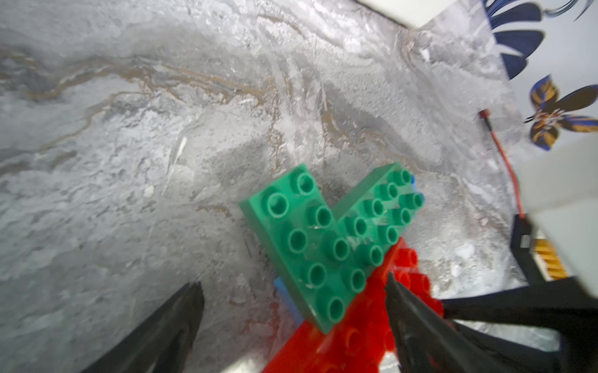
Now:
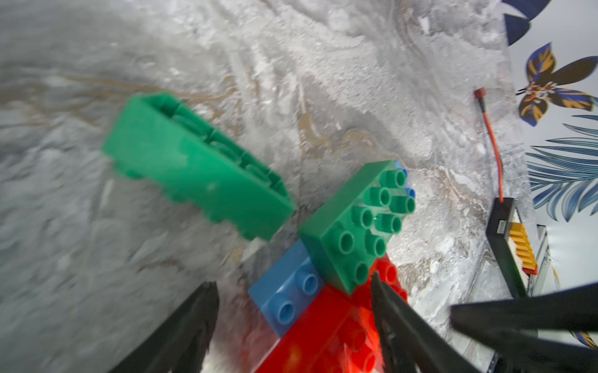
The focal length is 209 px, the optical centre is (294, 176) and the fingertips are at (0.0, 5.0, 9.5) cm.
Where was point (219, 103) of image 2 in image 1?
[262, 95]
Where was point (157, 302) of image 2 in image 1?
[208, 239]
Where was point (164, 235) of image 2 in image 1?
[217, 186]
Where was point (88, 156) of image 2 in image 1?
[173, 119]
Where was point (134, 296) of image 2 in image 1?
[193, 229]
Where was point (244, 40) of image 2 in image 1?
[281, 54]
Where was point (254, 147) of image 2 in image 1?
[287, 130]
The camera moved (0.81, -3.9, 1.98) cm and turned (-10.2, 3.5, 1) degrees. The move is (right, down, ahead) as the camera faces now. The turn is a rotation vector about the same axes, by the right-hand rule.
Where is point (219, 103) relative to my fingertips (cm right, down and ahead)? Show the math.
Same point in image 1: (262, 95)
Lens distortion: small
Corrected for the turn = (262, 95) rotated by (10.2, -3.5, -1) degrees = (243, 48)
Disparity in y = 48 - 103 = -55 px
Pixels from centre = 48 - 176 = -128 px
Depth = (focal length · move down - pixels from centre · move ahead) / disparity = (209 · (-3.9) - (-128) · 1.98) / (-55) = (-815.1 - (-253.44)) / (-55) = -561.66 / (-55) = 10.2 cm
Right of the camera ≈ -3.6 cm
Down from the camera ≈ -3.3 cm
Offset = (right, down, depth) - fingertips = (-3.6, -3.3, 10.2) - (0.0, 5.0, 9.5) = (-3.6, -8.3, 0.7) cm
Between the fingers? no
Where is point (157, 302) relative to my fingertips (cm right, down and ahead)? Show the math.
Same point in image 1: (208, 239)
Lens distortion: small
Corrected for the turn = (208, 239) rotated by (10.2, -3.5, -1) degrees = (197, 203)
Disparity in y = 203 - 302 = -99 px
Pixels from centre = 203 - 176 = 27 px
Depth = (focal length · move down - pixels from centre · move ahead) / disparity = (209 · (-3.9) - 27 · 1.98) / (-99) = (-815.1 - 53.46) / (-99) = -868.56 / (-99) = 8.8 cm
Right of the camera ≈ -5.8 cm
Down from the camera ≈ 5.0 cm
Offset = (right, down, depth) - fingertips = (-5.8, 5.0, 8.8) - (0.0, 5.0, 9.5) = (-5.8, 0.0, -0.7) cm
Between the fingers? no
